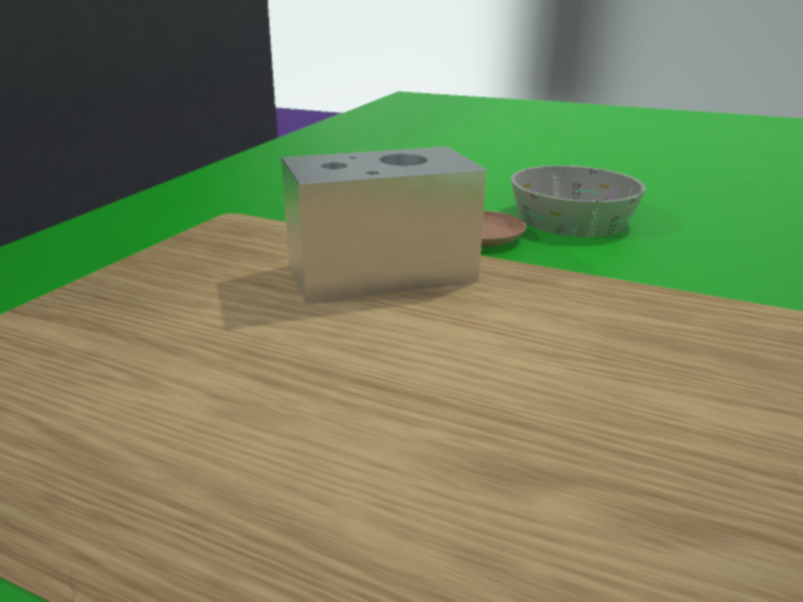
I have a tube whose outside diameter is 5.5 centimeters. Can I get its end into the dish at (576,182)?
Yes
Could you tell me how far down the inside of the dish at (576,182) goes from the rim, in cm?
About 2.7 centimeters
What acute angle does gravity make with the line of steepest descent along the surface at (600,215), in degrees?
About 17°
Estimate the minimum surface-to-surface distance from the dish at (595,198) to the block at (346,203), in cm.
About 7.6 centimeters
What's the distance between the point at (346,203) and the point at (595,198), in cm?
About 26.9 centimeters
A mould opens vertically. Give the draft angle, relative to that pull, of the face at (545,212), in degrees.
About 18°
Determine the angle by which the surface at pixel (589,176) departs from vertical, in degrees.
About 15°
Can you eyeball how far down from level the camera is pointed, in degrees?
About 26°
